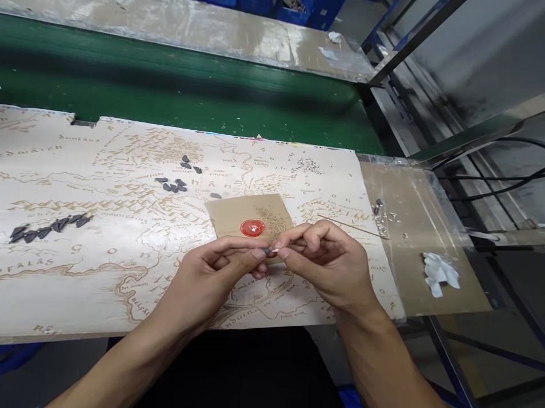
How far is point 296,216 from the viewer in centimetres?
34.3

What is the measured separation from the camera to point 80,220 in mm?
211

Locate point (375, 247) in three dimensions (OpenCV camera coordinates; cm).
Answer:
(18.8, 10.9, 37.8)

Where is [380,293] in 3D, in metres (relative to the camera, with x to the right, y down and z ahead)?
(0.178, 0.202, 0.341)

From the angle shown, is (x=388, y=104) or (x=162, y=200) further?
(x=388, y=104)

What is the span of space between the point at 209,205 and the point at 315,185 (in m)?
0.223

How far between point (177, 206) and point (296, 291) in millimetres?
260

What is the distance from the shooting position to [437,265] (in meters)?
0.387

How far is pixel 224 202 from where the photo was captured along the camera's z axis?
0.297 m

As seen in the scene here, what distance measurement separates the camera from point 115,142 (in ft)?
0.882

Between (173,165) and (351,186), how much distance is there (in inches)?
14.52

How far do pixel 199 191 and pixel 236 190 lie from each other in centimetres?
6.7

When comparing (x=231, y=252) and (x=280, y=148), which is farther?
(x=280, y=148)

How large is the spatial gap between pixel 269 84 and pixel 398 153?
442 millimetres

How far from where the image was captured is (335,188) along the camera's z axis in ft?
1.326

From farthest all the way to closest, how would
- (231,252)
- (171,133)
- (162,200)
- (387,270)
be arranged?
1. (387,270)
2. (171,133)
3. (162,200)
4. (231,252)

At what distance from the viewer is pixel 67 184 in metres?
0.220

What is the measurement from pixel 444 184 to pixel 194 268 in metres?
0.657

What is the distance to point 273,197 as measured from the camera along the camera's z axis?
33.3 cm

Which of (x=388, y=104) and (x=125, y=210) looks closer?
(x=125, y=210)

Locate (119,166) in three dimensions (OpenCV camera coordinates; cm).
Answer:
(-26.0, -8.5, 25.9)

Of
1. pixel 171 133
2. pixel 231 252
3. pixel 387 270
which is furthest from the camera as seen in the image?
pixel 387 270

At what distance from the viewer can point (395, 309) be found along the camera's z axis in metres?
0.338
